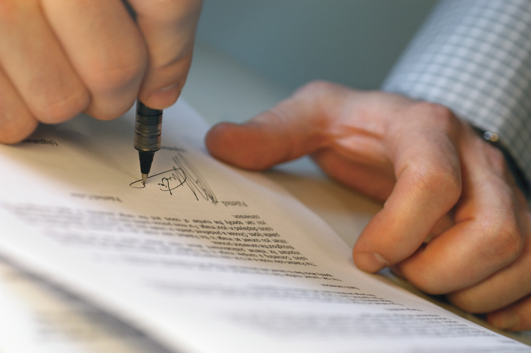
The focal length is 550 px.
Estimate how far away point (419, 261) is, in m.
0.264
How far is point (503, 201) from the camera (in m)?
0.266
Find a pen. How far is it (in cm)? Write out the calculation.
Pixel: (147, 135)
Edge pixels: (145, 184), (148, 106)
Size in pixels = √((148 - 145)² + (184 - 106)²) = 78 px
Physical size ≈ 3.3 cm
Depth = focal length · physical size / size in pixels = 550 · 3.3 / 78 = 23.3 cm
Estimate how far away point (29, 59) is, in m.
0.204
